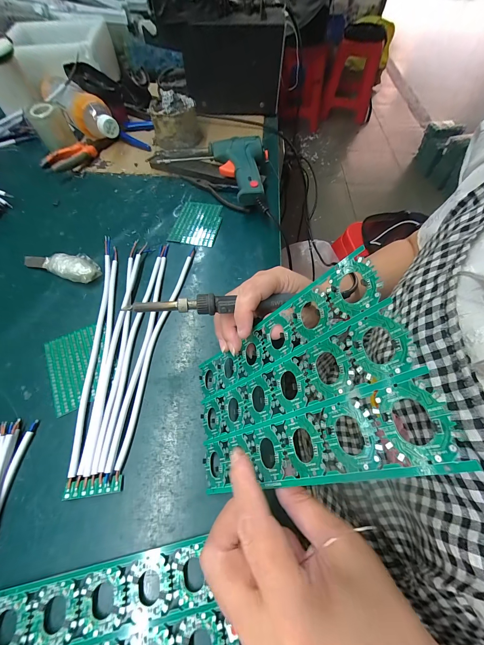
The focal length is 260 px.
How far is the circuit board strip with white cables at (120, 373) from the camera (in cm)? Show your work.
Opposite edges: (142, 249), (75, 498)
Physical size ≈ 30.0 cm
Size in pixels = √((142 - 75)² + (498 - 249)²) = 258 px
Depth = focal length × physical size / size in pixels = 260 × 30.0 / 258 = 30.2 cm
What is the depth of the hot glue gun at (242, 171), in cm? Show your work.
Opposite edges: (246, 136), (246, 208)
Physical size ≈ 11.4 cm
Size in pixels = 208 - 136 = 72 px
Depth = focal length × physical size / size in pixels = 260 × 11.4 / 72 = 41.2 cm
